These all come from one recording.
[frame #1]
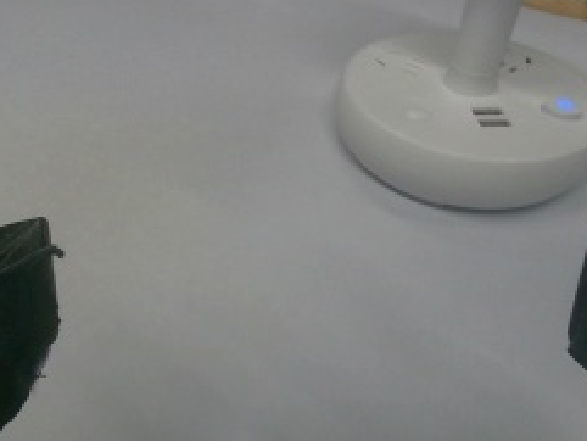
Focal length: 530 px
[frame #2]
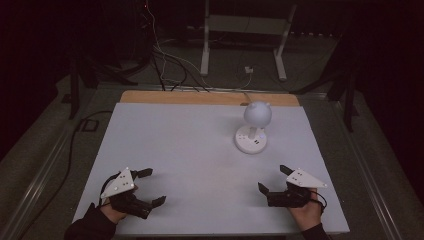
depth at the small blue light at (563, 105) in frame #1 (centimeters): 23.1
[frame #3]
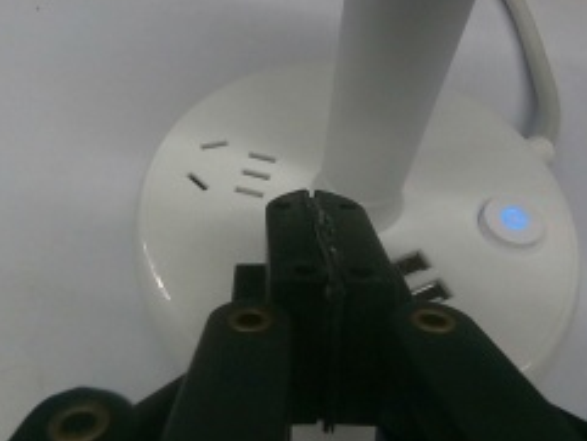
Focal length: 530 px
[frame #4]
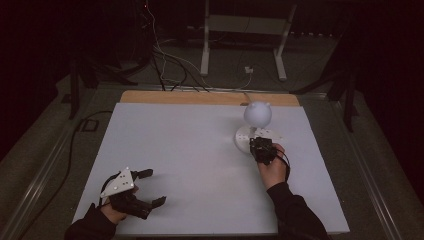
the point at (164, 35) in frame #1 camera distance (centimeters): 33.6
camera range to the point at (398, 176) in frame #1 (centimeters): 22.6
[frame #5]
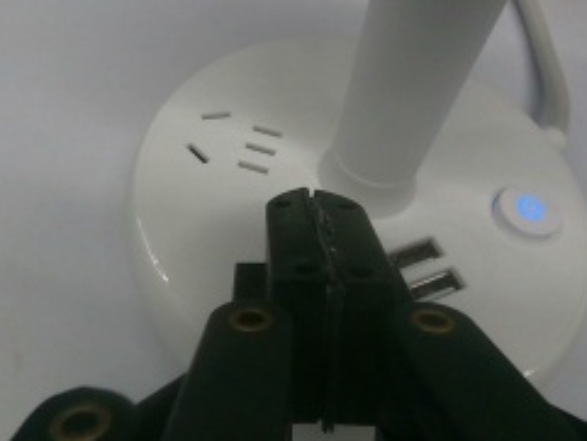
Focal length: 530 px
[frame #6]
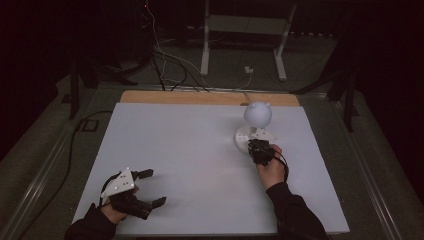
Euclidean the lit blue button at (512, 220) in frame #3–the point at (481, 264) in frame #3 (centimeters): 1.6
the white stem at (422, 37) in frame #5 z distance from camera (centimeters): 8.2
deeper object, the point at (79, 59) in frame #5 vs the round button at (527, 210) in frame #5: point at (79, 59) in frame #5
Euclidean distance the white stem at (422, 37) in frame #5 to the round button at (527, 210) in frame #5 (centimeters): 6.8
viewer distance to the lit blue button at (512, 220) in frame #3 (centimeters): 14.0
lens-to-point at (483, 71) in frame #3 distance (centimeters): 22.6
